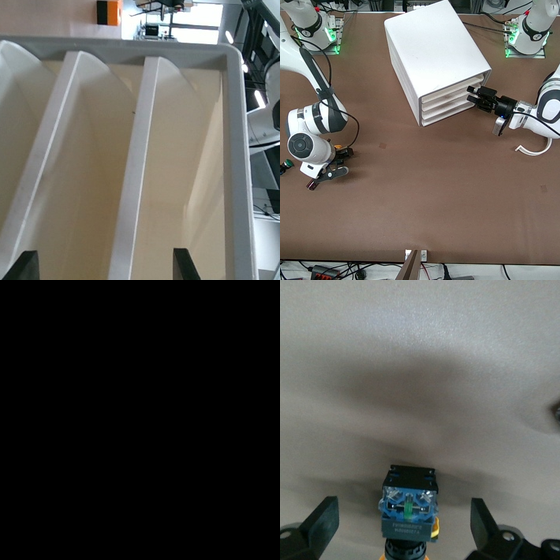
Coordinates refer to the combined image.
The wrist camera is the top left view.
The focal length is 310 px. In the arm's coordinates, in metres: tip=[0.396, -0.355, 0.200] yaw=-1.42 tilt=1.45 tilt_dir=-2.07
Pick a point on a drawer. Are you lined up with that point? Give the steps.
Drawer: pixel (132, 214)
Going straight down, the gripper lands at: (107, 261)
Offset right in the picture ~ 0.028 m
Offset up in the picture ~ 0.006 m
Picture right, in the arm's axes = (cos(yaw), sin(yaw)) = (cos(-1.42), sin(-1.42)) = (0.150, -0.989)
Picture up, in the arm's axes = (-sin(yaw), cos(yaw)) = (0.989, 0.150)
Move = offset right * picture right + offset up * picture up = 0.028 * (0.150, -0.989) + 0.006 * (0.989, 0.150) = (0.010, -0.027) m
Target = tip + move = (0.396, -0.355) + (0.010, -0.027) = (0.406, -0.382) m
Length of the move = sqrt(0.010**2 + (-0.027)**2) = 0.029 m
Lined up (within 0.02 m)? 0.029 >= 0.02, so no
